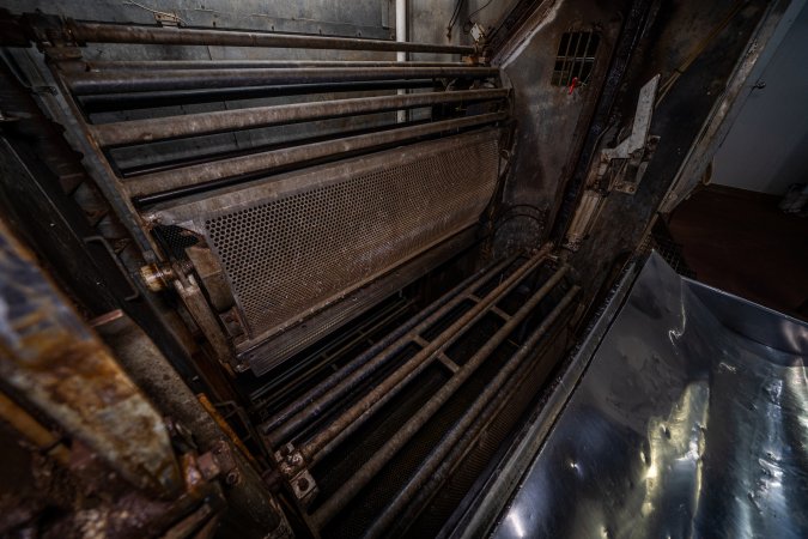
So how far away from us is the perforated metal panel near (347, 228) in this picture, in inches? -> Roughly 56.4 inches
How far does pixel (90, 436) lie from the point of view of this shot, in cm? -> Roughly 49.4 centimeters
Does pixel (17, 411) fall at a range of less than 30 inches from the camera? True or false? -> True
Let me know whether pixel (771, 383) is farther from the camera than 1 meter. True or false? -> True
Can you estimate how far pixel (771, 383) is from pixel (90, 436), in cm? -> Roughly 223.6 centimeters
